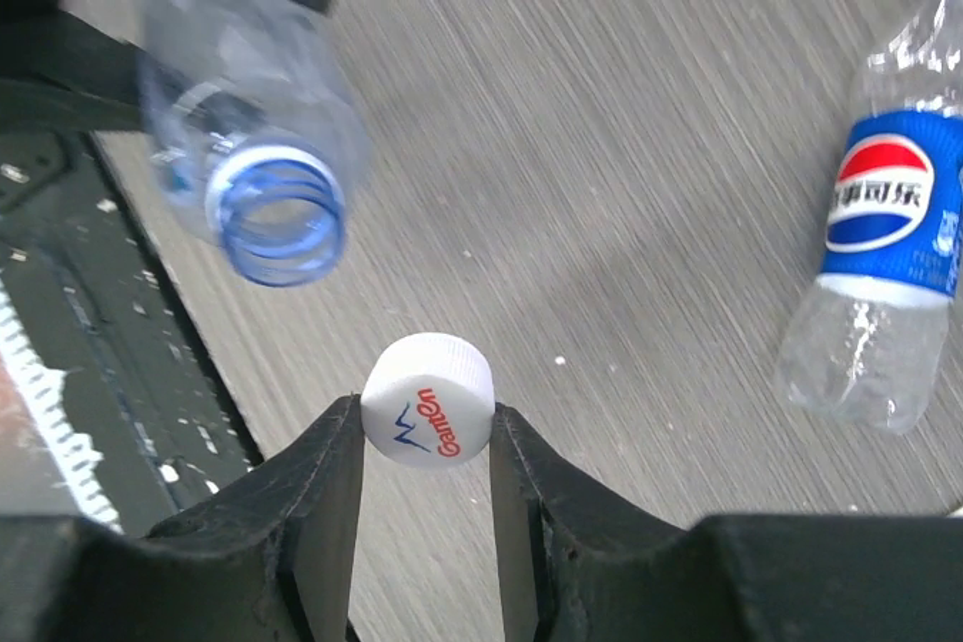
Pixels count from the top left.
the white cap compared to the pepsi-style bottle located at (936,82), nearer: The white cap.
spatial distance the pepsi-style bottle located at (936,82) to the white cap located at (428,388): 289 millimeters.
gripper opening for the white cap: 29 millimeters.
